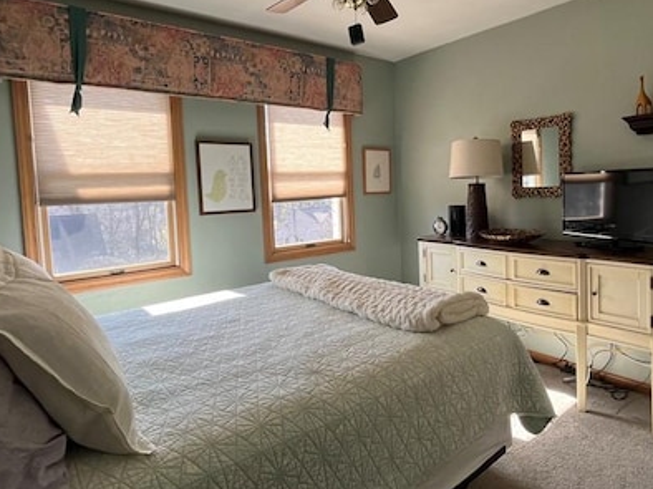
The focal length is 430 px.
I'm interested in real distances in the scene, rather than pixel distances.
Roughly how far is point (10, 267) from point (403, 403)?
128 centimetres

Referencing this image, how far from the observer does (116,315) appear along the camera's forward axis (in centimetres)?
226

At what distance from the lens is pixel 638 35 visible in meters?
2.37

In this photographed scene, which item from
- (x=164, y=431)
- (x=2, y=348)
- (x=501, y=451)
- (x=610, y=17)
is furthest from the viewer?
(x=610, y=17)

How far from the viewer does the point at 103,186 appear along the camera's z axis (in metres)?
2.87

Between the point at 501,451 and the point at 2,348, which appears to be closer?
the point at 2,348

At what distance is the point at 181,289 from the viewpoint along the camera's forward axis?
10.4 ft

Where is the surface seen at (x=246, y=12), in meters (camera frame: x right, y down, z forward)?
(-0.54, -1.63, 2.94)

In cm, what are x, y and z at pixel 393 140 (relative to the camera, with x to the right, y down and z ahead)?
(69, -106, 416)

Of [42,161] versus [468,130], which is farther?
[468,130]

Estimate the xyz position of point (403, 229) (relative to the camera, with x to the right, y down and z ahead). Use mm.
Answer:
(796, -165, 4238)

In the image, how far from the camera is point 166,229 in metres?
3.18

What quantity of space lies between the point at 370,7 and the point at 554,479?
7.76 feet

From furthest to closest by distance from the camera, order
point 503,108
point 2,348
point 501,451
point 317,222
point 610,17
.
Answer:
point 317,222, point 503,108, point 610,17, point 501,451, point 2,348

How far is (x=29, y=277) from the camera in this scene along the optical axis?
1.35 meters

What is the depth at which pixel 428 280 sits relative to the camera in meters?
3.29

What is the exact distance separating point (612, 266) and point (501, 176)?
48.9 inches

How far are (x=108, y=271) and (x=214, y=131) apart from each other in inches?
46.9

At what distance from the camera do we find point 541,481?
1.98 metres

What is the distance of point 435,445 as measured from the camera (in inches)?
58.2

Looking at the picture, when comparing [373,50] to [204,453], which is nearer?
[204,453]

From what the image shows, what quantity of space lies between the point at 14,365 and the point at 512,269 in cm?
250

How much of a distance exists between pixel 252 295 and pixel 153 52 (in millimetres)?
1735
